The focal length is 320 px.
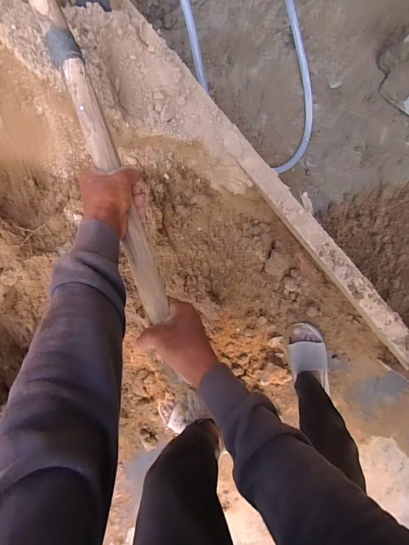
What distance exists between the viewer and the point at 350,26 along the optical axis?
902 millimetres

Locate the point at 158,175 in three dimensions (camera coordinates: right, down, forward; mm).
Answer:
(-103, -218, 721)

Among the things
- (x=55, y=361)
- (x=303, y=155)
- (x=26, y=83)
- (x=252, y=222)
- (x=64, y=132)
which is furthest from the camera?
(x=303, y=155)

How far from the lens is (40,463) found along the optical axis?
0.685ft

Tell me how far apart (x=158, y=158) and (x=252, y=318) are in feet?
1.633

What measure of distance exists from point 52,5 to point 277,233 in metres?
0.678

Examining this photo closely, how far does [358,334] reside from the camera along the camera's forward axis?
35.40 inches

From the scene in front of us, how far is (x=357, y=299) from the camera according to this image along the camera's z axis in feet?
2.189

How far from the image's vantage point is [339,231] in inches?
36.41

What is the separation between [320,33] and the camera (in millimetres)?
910

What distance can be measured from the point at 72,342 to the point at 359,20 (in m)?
1.150

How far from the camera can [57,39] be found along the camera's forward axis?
1.437 ft

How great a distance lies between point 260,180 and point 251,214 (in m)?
0.190

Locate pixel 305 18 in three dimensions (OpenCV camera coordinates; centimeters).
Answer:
(29.4, -74.3, 90.9)

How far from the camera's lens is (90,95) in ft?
1.479

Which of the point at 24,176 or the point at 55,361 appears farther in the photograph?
the point at 24,176

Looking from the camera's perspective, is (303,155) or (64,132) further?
(303,155)

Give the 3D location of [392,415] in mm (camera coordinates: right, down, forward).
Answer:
(552, 418, 968)

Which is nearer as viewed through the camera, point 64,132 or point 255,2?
point 64,132

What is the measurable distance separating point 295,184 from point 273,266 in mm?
283

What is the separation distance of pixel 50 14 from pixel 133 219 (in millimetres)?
310

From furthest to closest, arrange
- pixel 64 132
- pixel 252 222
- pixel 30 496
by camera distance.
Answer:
1. pixel 252 222
2. pixel 64 132
3. pixel 30 496

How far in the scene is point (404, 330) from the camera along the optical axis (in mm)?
660
